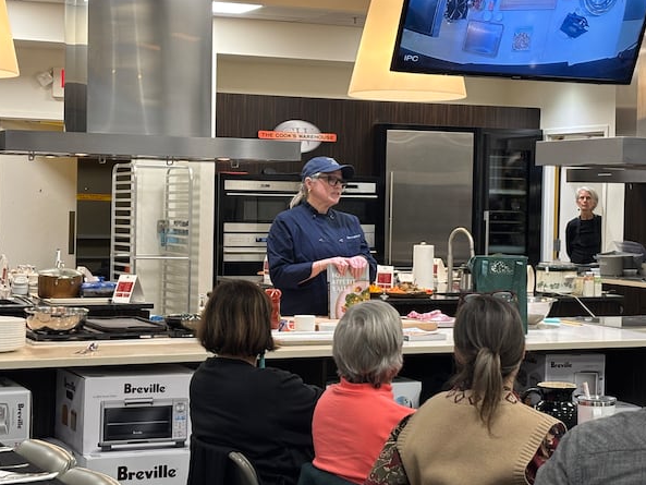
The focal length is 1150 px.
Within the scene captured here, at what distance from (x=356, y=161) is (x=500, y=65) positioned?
5074 millimetres

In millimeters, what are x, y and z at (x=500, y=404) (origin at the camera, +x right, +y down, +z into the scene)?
(439, 402, 2839)

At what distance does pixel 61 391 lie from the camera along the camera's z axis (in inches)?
178

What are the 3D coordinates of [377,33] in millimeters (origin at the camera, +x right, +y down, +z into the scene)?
(293, -1125, 6172)

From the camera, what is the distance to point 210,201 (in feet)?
32.9

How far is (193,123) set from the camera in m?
5.09

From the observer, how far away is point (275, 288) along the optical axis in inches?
227

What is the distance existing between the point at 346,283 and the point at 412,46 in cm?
113

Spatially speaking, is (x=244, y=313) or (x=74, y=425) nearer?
(x=244, y=313)

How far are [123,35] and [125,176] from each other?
20.8 feet

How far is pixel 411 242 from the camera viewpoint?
34.6 ft

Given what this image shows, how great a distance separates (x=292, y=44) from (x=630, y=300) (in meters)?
3.66

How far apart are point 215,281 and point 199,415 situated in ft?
21.3

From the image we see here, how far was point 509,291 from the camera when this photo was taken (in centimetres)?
475

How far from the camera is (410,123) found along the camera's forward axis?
1077 cm

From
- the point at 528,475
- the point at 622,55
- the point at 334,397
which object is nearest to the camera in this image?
the point at 528,475

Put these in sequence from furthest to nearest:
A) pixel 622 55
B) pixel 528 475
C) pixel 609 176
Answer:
pixel 609 176 → pixel 622 55 → pixel 528 475

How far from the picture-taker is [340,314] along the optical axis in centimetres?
530

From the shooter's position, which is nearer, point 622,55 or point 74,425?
point 74,425

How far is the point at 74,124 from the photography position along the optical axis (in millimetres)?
4985

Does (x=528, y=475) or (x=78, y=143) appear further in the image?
(x=78, y=143)

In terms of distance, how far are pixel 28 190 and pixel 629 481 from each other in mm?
10143

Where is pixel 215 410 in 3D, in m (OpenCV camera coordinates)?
(-0.33, 0.52, 3.53)
